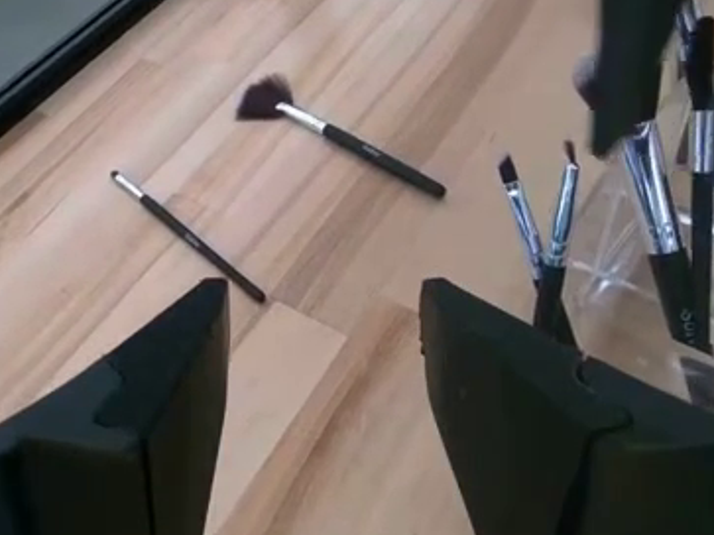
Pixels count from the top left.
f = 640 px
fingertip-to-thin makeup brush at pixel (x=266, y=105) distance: 309 millimetres
